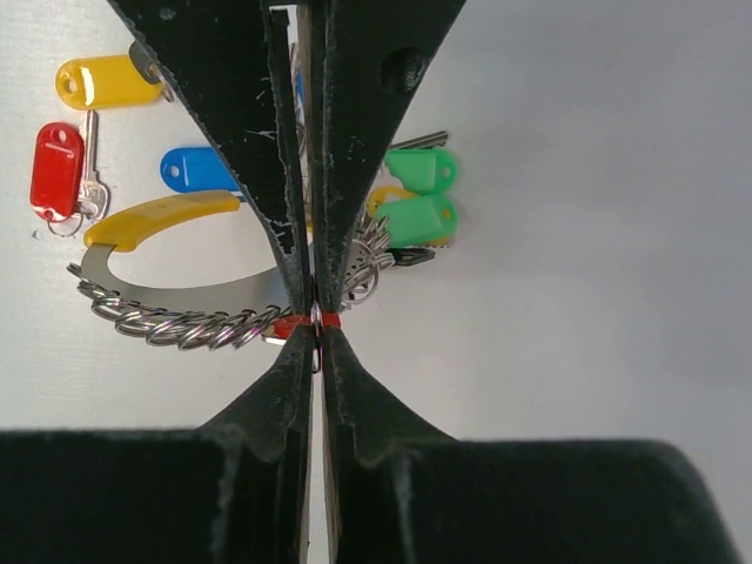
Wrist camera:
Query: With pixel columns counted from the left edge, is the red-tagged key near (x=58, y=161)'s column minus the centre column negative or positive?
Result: negative
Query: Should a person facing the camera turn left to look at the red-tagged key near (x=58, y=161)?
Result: no
